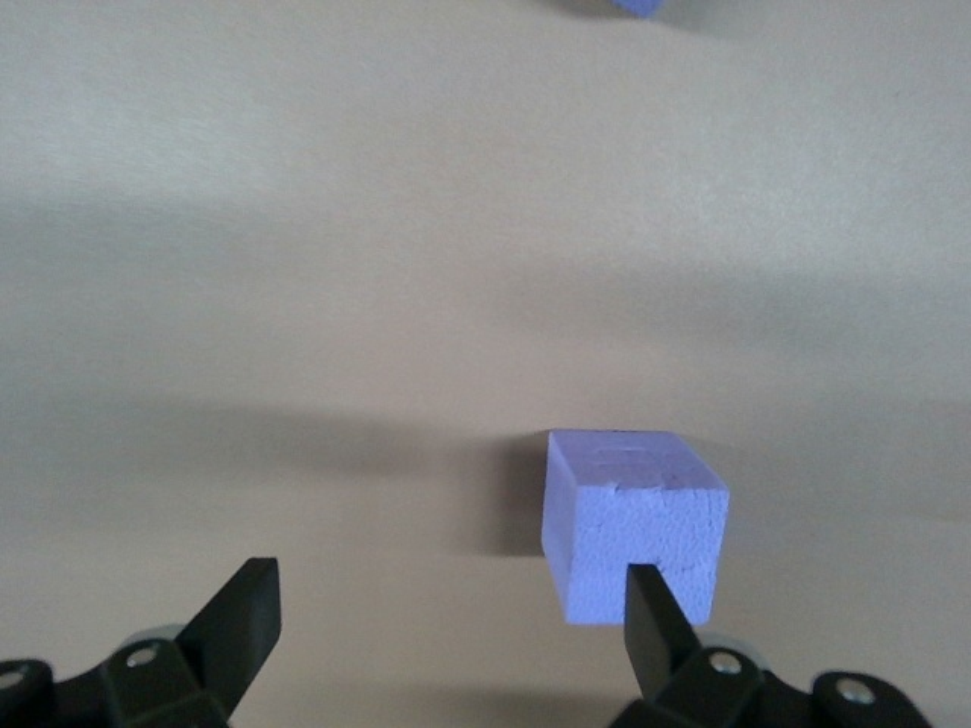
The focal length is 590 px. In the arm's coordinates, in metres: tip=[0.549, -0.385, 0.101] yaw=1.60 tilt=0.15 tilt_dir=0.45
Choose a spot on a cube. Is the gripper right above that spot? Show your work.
Cube: at (633, 522)
Spot straight below the gripper: (452, 455)
Offset right in the image ~ 0.066 m
Offset up in the image ~ -0.006 m
Image right, in the arm's axes = (cos(yaw), sin(yaw)) = (cos(1.60), sin(1.60)) = (-0.029, 1.000)
Image up, in the arm's axes = (-sin(yaw), cos(yaw)) = (-1.000, -0.029)
Move = offset right * image right + offset up * image up = 0.066 * (-0.029, 1.000) + (-0.006) * (-1.000, -0.029) = (0.004, 0.066) m
New position = tip + move = (0.549, -0.385) + (0.004, 0.066) = (0.553, -0.319) m
Length of the move = sqrt(0.004**2 + 0.066**2) = 0.066 m
Lined up (within 0.02 m)? 0.066 >= 0.02, so no
